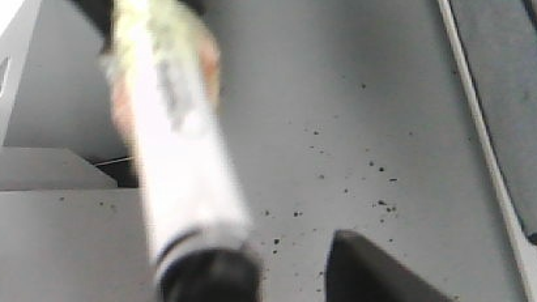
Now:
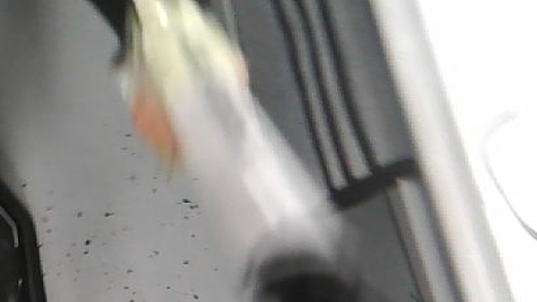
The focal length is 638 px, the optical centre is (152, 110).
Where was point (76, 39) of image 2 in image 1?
[259, 37]
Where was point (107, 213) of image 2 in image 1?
[296, 213]
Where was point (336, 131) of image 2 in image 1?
out of view
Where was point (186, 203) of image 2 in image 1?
[381, 205]
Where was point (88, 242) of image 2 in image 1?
[277, 241]
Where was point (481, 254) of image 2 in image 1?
out of view
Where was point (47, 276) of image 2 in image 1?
hidden
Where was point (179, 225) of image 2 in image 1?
[374, 228]
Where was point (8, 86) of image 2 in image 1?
hidden
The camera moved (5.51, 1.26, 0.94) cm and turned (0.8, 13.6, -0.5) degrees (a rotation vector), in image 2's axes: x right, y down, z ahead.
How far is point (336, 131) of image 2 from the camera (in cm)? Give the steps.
Same point in image 1: out of view, so can't triangulate
Depth by eye ≈ 45.7 cm
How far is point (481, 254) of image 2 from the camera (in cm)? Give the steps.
Same point in image 1: out of view, so can't triangulate
Depth by eye ≈ 26.3 cm
